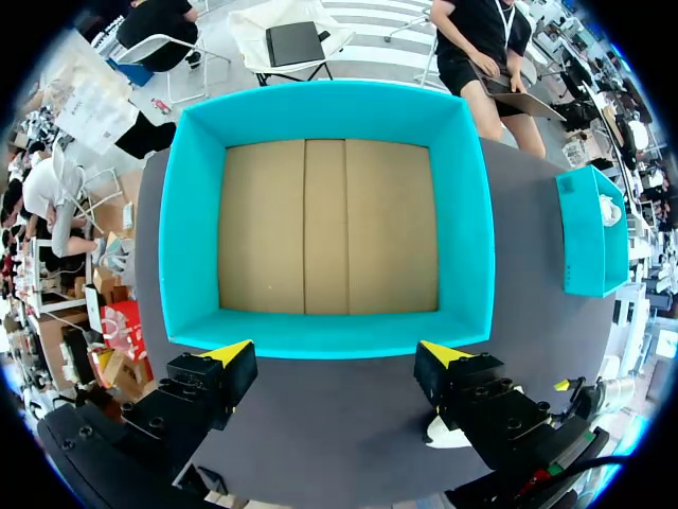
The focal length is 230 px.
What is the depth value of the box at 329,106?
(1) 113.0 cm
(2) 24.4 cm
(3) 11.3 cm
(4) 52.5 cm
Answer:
(2)
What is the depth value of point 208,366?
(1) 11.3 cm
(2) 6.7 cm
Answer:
(2)
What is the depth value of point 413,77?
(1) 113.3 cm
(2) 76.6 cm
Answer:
(1)
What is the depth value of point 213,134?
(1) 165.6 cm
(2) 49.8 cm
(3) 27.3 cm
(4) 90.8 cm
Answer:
(3)
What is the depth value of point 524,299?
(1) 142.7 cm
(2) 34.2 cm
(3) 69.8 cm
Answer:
(2)
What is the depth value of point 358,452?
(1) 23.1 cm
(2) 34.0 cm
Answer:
(2)
